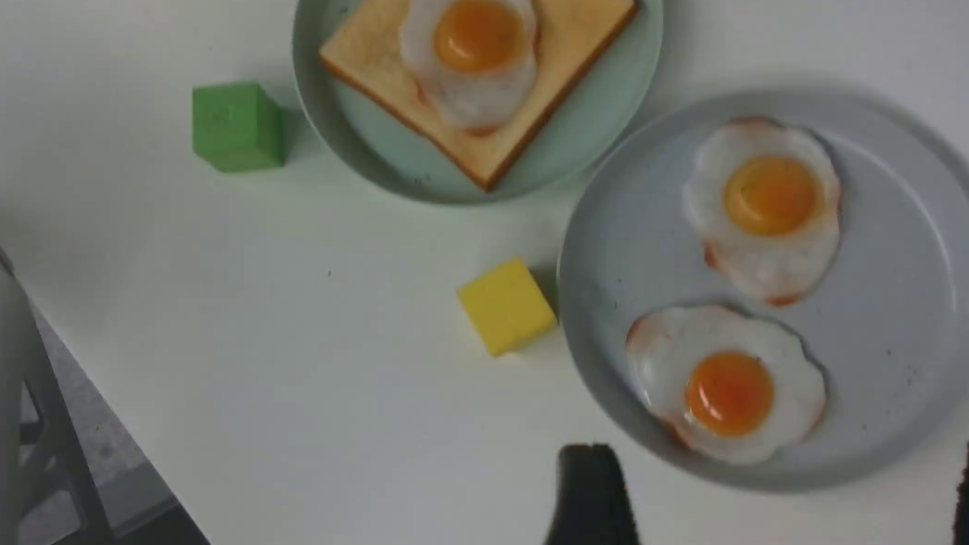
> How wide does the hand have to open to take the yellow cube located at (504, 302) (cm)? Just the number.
3.4
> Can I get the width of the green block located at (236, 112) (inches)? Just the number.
1.8
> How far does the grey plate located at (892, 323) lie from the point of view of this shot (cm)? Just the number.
39.0
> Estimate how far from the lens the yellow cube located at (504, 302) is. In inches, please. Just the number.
15.3
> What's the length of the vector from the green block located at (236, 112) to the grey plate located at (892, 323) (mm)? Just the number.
331
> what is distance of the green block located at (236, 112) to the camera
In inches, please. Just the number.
16.8
